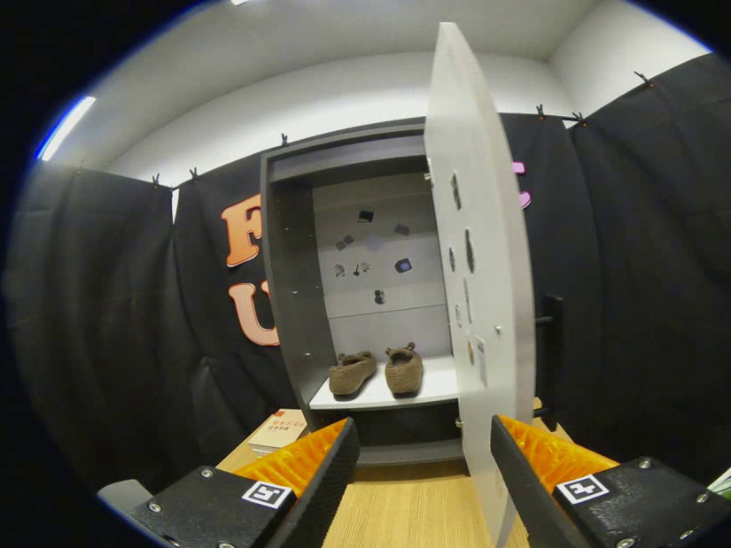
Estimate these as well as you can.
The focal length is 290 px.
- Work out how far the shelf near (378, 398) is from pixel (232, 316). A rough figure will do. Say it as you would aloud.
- seven hundred eighty-seven millimetres
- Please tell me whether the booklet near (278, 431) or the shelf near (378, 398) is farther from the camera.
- the booklet
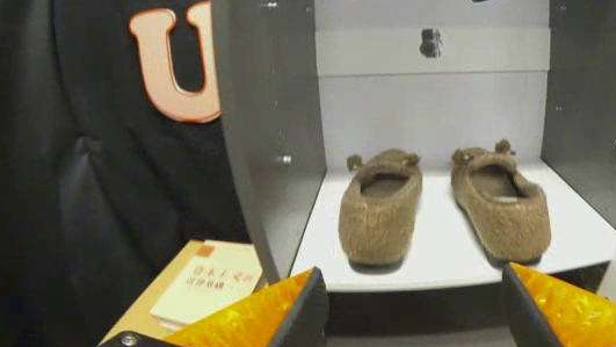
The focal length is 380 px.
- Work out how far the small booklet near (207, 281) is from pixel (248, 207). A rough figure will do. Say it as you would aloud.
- four hundred three millimetres
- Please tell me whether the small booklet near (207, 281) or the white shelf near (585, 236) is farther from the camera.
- the small booklet
